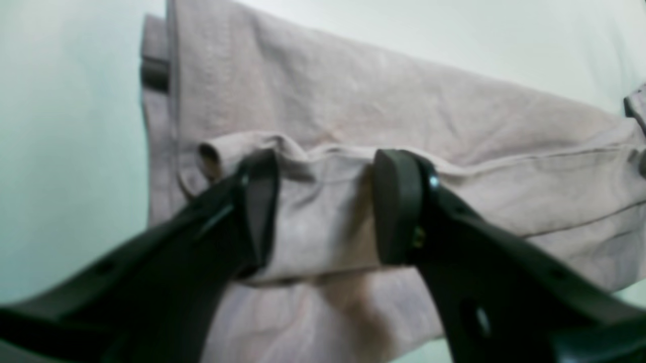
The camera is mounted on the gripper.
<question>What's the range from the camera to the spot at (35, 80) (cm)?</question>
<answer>Roughly 9.2 centimetres.</answer>
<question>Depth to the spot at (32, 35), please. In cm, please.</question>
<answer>About 9.1 centimetres from the camera.</answer>
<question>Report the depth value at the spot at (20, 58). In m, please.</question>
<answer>The camera is 0.090 metres from the spot at (20, 58).</answer>
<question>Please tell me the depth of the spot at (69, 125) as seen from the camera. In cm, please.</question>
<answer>Close to 9.6 centimetres.</answer>
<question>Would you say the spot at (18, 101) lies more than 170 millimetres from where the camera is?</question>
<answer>no</answer>
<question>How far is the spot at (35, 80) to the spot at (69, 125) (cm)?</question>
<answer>Roughly 1.8 centimetres in a straight line.</answer>
